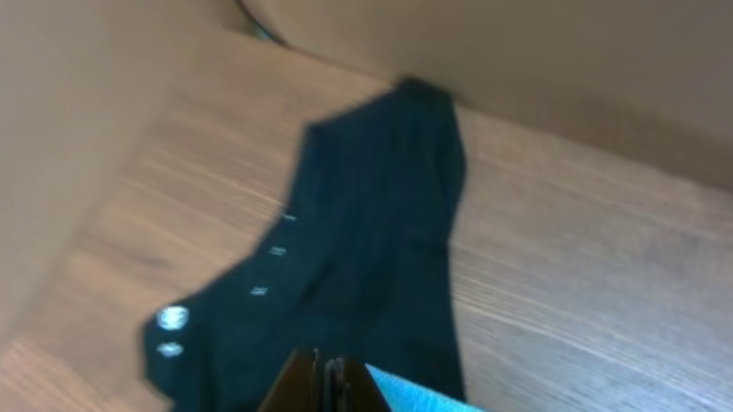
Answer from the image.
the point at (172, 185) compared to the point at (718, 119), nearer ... the point at (718, 119)
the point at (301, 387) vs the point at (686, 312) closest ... the point at (301, 387)
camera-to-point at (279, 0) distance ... 49.0 centimetres
